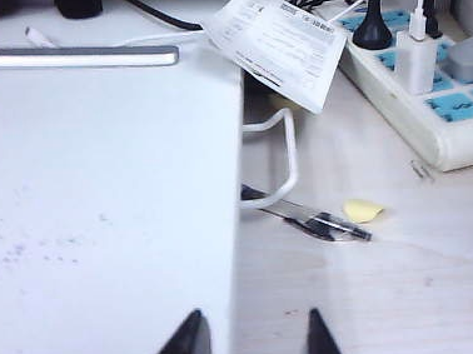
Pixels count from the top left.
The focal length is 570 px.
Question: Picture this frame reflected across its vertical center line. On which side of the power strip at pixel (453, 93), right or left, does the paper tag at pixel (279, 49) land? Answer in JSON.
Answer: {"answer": "right"}

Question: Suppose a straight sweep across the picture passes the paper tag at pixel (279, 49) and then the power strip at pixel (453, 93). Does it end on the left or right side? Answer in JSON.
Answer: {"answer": "right"}

